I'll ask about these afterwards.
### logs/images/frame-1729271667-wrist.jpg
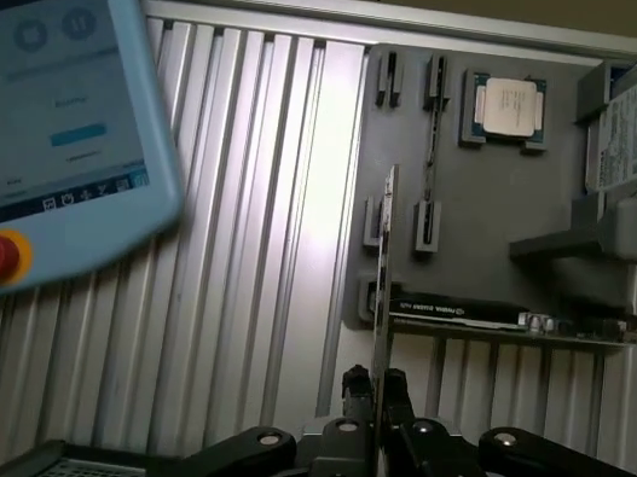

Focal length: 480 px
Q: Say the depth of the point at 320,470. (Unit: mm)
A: about 88mm
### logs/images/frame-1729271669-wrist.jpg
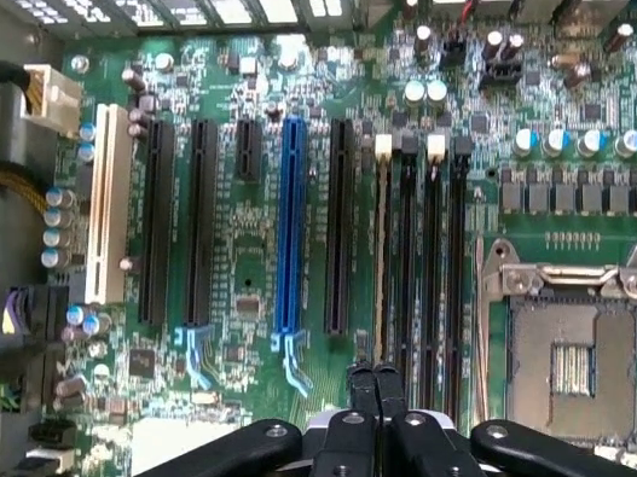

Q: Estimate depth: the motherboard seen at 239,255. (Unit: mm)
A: about 210mm
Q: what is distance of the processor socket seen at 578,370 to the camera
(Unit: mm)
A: about 184mm
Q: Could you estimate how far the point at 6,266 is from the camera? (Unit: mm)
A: about 206mm
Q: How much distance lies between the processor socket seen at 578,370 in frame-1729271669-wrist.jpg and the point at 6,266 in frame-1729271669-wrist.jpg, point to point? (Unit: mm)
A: about 242mm
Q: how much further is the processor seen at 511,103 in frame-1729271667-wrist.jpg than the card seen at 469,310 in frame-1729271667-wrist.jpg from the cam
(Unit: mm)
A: about 71mm
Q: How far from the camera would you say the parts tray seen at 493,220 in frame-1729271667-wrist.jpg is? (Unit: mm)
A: about 343mm
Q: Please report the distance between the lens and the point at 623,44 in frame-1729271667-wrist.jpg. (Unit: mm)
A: about 366mm
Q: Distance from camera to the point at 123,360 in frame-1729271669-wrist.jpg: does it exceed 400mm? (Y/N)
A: N
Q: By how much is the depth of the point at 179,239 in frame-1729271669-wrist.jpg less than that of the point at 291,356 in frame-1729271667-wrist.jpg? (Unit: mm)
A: 132mm
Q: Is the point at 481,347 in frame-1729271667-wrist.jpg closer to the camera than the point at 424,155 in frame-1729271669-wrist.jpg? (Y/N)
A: N
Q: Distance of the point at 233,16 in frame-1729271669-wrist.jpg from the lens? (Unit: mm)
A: about 207mm
